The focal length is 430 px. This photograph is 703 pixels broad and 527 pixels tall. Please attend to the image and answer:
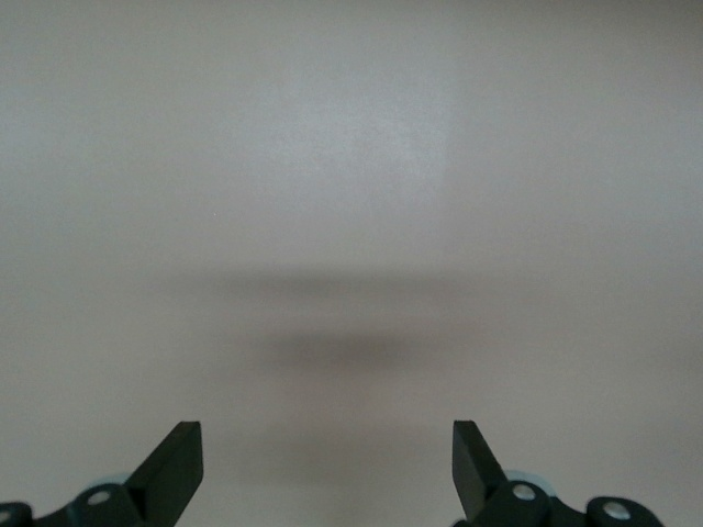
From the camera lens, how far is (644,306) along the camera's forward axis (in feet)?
1.736

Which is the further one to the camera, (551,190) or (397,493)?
(397,493)

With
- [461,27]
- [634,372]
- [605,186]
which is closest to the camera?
[461,27]

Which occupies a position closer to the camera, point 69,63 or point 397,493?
point 69,63

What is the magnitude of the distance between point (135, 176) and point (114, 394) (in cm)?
27.9

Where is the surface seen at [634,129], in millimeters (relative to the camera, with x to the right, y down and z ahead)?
(327, -163, 493)

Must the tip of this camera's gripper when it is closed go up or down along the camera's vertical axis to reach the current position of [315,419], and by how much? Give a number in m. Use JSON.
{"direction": "down", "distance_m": 0.134}

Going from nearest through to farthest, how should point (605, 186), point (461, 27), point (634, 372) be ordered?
point (461, 27) < point (605, 186) < point (634, 372)

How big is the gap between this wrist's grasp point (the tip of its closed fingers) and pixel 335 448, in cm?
43.0

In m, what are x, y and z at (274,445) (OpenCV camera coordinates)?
(-0.106, 0.232, 0.556)

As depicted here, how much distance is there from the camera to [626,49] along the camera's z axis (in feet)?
1.571

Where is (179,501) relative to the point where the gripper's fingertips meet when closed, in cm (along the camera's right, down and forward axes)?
(-4.5, 1.1, -3.1)

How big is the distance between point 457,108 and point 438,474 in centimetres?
46.6

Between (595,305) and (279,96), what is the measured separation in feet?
1.508

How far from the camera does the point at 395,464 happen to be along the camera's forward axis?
561 mm

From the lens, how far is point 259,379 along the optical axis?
54.1 centimetres

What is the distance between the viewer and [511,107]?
0.488 meters

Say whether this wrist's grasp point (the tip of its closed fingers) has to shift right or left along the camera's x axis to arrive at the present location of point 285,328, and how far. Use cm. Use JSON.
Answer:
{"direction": "left", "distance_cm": 7.7}

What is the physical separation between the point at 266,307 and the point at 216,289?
64 millimetres

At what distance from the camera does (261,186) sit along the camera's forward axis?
0.501 meters

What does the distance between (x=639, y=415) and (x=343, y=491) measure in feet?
1.324

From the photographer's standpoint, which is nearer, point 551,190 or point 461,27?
point 461,27

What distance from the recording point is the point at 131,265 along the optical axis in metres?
0.516

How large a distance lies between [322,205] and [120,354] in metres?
0.317

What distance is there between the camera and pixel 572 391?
1.793 ft

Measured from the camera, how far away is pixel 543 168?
500mm

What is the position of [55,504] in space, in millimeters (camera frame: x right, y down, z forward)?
(-399, 315, 564)
